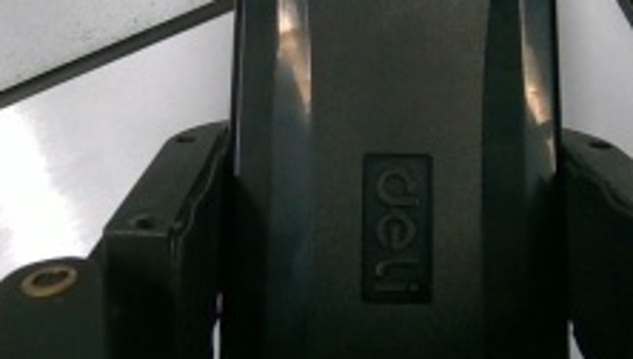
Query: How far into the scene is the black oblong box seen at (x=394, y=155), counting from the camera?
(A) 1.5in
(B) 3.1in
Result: B
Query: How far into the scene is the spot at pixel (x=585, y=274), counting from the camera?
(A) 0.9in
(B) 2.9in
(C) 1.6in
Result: B
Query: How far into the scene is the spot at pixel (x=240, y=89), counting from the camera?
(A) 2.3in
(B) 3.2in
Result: B
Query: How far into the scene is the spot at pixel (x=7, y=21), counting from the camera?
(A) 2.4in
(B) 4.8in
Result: B
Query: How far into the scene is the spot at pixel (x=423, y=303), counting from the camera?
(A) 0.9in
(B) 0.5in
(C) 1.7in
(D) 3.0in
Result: D
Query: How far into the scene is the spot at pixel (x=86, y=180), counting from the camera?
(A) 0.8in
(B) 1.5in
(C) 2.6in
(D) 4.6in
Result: D
